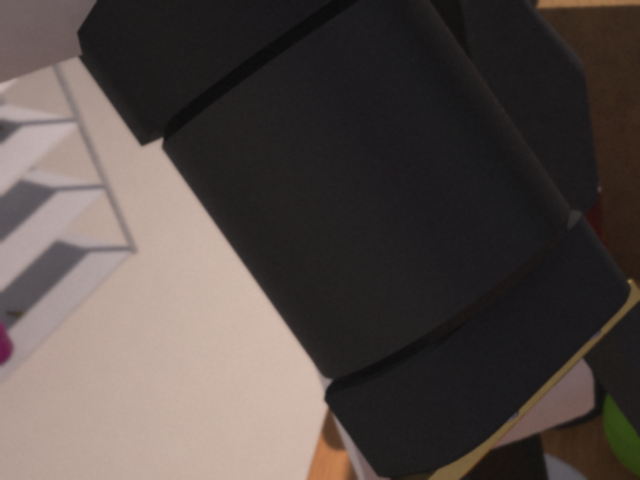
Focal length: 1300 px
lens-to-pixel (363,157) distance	28.6 centimeters.
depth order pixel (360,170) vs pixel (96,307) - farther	Pixel (96,307).
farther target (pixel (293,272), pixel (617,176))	Pixel (617,176).
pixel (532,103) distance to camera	67.7 centimeters.
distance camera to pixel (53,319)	219.3 centimeters.
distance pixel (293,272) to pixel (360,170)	3.0 centimeters.
